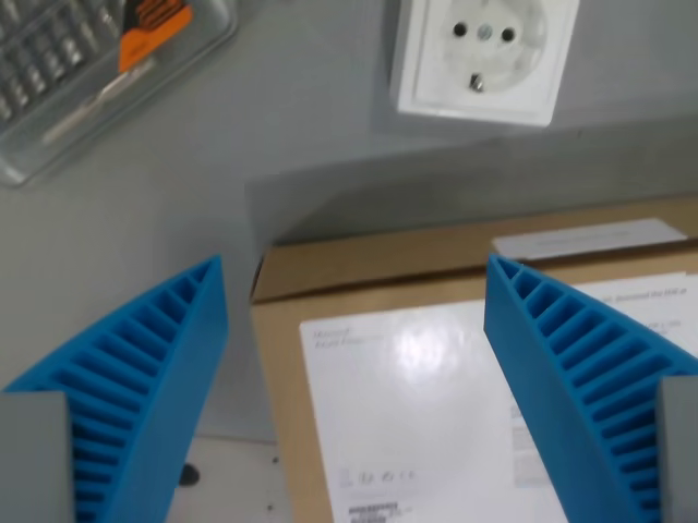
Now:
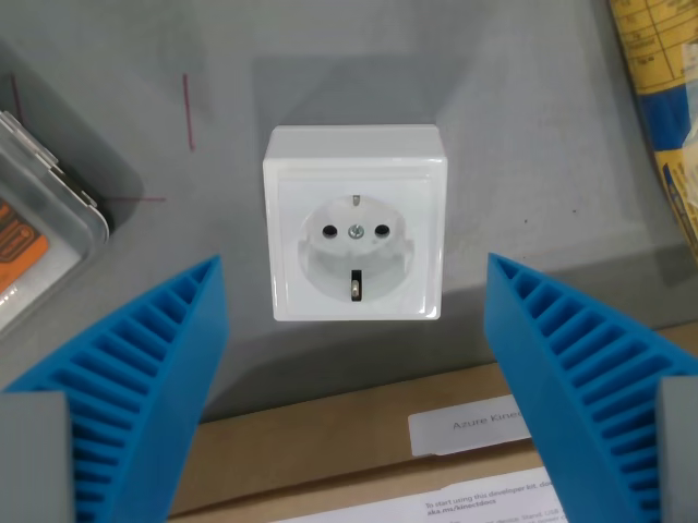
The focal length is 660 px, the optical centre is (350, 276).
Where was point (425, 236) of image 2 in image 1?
[557, 32]
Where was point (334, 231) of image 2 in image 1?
[463, 31]
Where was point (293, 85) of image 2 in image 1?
out of view
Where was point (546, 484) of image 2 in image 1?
[624, 297]
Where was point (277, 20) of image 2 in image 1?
out of view
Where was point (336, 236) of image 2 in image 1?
[464, 37]
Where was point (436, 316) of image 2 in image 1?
[547, 123]
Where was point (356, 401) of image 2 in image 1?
[437, 231]
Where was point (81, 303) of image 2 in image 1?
[193, 102]
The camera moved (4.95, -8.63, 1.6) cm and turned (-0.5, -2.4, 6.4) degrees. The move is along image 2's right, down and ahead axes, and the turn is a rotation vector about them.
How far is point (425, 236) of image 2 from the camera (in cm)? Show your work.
Same point in image 1: (557, 32)
Lens distortion: small
With the camera's turn undone = (557, 32) rotated by (0.5, 2.4, -6.4) degrees = (559, -1)
Shift in y = -1 - 236 = -237 px
Pixels from centre = -1 - 276 = -277 px
Depth = (focal length * move down - pixels from centre * move ahead) / shift = (660 * (-8.63) - (-277) * 1.6) / (-237) = (-5695.8 - (-443.2)) / (-237) = -5252.6 / (-237) = 22.2 cm
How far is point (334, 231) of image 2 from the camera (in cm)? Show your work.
Same point in image 1: (463, 31)
Lens distortion: small
With the camera's turn undone = (463, 31) rotated by (0.5, 2.4, -6.4) degrees = (463, 10)
Shift in y = 10 - 231 = -221 px
Pixels from centre = 10 - 276 = -266 px
Depth = (focal length * move down - pixels from centre * move ahead) / shift = (660 * (-8.63) - (-266) * 1.6) / (-221) = (-5695.8 - (-425.6)) / (-221) = -5270.2 / (-221) = 23.8 cm
